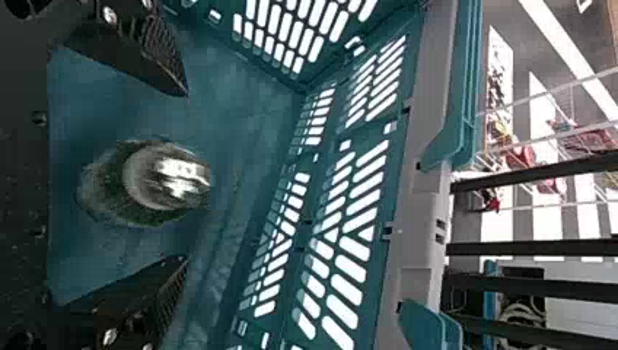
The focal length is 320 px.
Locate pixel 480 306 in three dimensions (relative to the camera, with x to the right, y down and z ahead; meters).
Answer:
(0.943, 0.755, 1.778)

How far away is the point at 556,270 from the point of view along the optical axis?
1.525 metres

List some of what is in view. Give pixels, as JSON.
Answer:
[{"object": "bottle", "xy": [142, 183]}]

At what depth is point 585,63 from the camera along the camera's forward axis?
11.646ft

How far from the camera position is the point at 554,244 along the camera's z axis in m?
1.149

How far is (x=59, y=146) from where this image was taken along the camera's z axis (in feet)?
0.892

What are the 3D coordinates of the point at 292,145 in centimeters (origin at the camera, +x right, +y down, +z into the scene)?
(-2.7, -3.6, 39.8)

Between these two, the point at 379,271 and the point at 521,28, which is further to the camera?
the point at 521,28

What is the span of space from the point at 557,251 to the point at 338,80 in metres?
1.226

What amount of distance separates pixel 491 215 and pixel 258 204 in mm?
2186

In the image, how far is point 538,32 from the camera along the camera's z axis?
325.5cm

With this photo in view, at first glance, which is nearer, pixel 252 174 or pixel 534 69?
pixel 252 174

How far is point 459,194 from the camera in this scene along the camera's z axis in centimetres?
202.8

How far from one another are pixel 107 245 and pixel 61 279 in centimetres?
3.9

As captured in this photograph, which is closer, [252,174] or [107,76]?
[107,76]

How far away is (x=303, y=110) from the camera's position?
41.3 cm

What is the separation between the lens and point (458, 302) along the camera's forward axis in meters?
1.748

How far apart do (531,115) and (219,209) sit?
3244 millimetres
